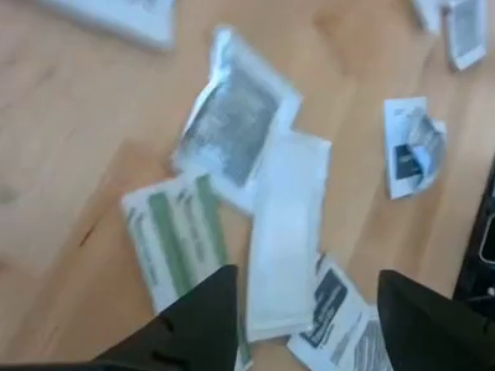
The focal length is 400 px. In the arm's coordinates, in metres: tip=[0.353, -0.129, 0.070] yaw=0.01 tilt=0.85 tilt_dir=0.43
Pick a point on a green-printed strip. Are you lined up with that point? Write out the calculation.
Green-printed strip: pixel (175, 242)
Going straight down, the gripper lands at: (194, 264)
Gap right in the picture ≈ -0.008 m
Gap up in the picture ≈ 0.009 m
Picture right, in the arm's axes = (cos(yaw), sin(yaw)) = (cos(0.01), sin(0.01)) = (1.000, 0.010)
Picture up, in the arm's axes = (-sin(yaw), cos(yaw)) = (-0.010, 1.000)
Move = gap right × picture right + gap up × picture up = -0.008 × (1.000, 0.010) + 0.009 × (-0.010, 1.000) = (-0.008, 0.009) m
Target = tip + move = (0.353, -0.129) + (-0.008, 0.009) = (0.345, -0.120) m
Length of the move = √((-0.008)² + 0.009²) = 0.012 m
Lined up (within 0.02 m)? 0.012 < 0.02, so yes
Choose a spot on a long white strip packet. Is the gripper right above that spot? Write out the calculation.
Long white strip packet: pixel (284, 231)
Going straight down, the gripper lands at: (194, 264)
Gap right in the picture ≈ 0.045 m
Gap up in the picture ≈ 0.010 m
Picture right, in the arm's axes = (cos(yaw), sin(yaw)) = (cos(0.01), sin(0.01)) = (1.000, 0.010)
Picture up, in the arm's axes = (-sin(yaw), cos(yaw)) = (-0.010, 1.000)
Move = gap right × picture right + gap up × picture up = 0.045 × (1.000, 0.010) + 0.010 × (-0.010, 1.000) = (0.045, 0.010) m
Target = tip + move = (0.353, -0.129) + (0.045, 0.010) = (0.398, -0.119) m
Length of the move = √(0.045² + 0.010²) = 0.046 m
Lined up (within 0.02 m)? 0.046 ≥ 0.02, so no
